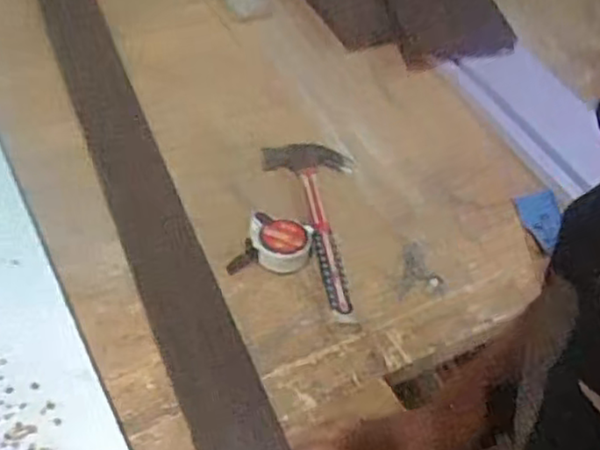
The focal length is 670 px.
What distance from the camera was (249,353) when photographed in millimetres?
698

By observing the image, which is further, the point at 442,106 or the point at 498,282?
the point at 442,106

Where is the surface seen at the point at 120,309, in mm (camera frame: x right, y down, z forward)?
(-194, 91, 720)

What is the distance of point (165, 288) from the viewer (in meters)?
0.739

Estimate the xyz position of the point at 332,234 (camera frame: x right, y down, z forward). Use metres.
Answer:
(0.038, 0.012, 0.799)

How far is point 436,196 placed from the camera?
877mm

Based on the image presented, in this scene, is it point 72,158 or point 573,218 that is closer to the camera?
point 573,218

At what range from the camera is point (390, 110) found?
1.020 meters

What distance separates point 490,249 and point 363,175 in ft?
0.600

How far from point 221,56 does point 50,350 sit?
1.808 feet

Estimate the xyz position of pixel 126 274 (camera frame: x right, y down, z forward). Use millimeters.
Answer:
(-195, 55, 750)

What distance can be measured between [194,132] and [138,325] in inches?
11.60

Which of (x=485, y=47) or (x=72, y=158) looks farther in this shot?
(x=485, y=47)

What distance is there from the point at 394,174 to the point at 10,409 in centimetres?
53.8

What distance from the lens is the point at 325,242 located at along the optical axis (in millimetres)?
784

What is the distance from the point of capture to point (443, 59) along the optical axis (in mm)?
1048

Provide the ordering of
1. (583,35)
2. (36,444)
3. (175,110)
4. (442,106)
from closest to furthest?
(36,444) → (175,110) → (442,106) → (583,35)

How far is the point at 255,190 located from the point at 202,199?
7.2 cm

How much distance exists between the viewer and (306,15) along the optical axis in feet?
3.740

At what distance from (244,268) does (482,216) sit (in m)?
0.312

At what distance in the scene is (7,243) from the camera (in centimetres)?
73.8

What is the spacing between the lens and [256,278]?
30.00 inches

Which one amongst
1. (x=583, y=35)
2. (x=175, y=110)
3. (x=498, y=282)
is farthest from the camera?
(x=583, y=35)
